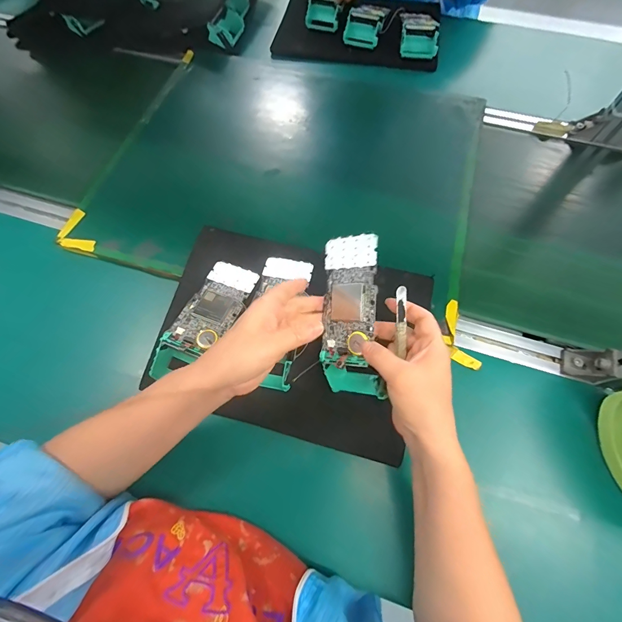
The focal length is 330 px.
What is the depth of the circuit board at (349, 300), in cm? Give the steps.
Edges: (351, 235), (347, 366)
Physical span ~ 14.2 cm
Apparent span = sqrt((351 - 347)**2 + (366 - 235)**2) = 131 px
Distance = focal length * physical span / apparent span = 330 * 14.2 / 131 = 35.8 cm
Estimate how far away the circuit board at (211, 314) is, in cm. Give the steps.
Edges: (242, 268), (184, 348)
Physical span ~ 12.7 cm
Apparent span = sqrt((242 - 184)**2 + (348 - 268)**2) = 99 px
Distance = focal length * physical span / apparent span = 330 * 12.7 / 99 = 42.3 cm
